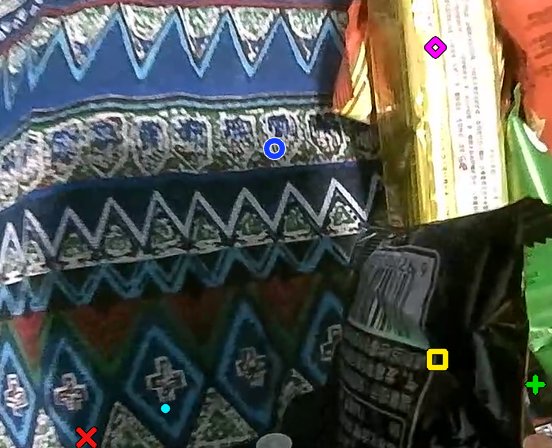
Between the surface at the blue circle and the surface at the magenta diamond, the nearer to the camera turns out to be the surface at the magenta diamond.
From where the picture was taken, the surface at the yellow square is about 0.069 metres away.
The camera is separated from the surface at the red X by 0.148 metres.
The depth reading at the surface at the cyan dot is 0.156 metres.
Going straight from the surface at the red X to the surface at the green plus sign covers 0.160 metres.
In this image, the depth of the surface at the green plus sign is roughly 0.136 metres.
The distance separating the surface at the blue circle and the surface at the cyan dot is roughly 0.107 metres.
